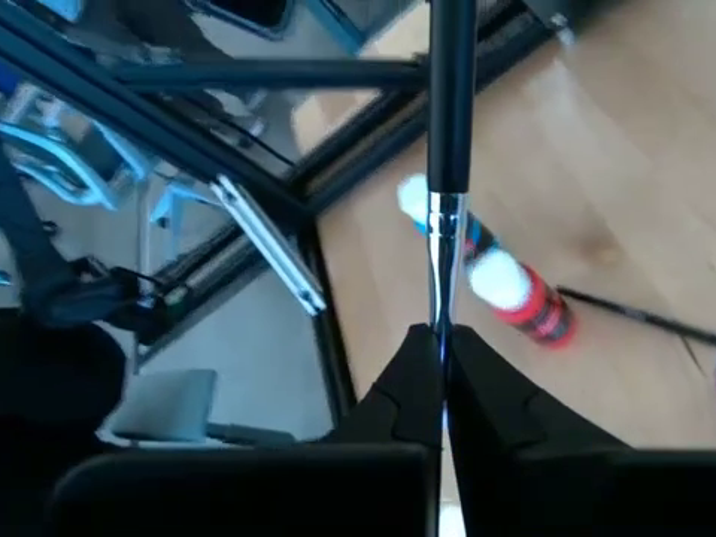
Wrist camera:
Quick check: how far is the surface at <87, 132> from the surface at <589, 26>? About 2.041m
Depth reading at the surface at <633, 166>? About 0.324m
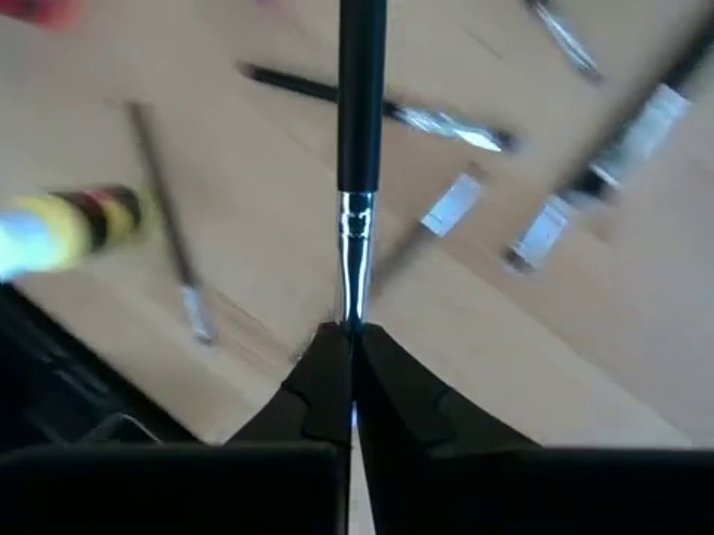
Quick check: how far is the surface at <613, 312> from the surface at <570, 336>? About 0.021m
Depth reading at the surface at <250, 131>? About 0.243m
